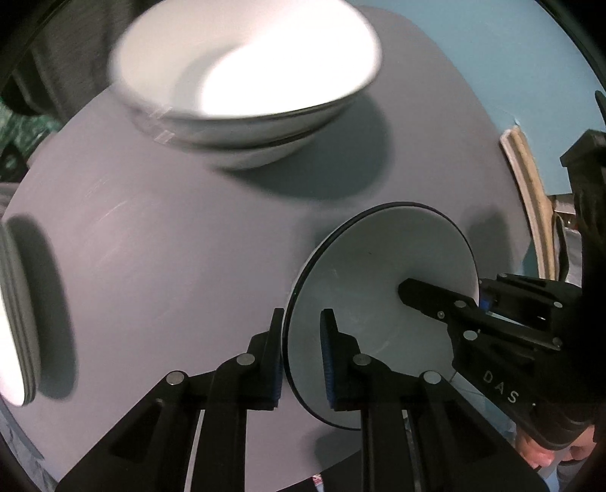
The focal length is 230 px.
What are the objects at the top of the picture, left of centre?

Stacked white bowls

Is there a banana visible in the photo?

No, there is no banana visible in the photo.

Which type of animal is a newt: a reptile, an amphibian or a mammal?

An amphibian

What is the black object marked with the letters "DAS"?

It is part of a robotic gripper.

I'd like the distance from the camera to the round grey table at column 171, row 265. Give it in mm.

approx. 114 mm

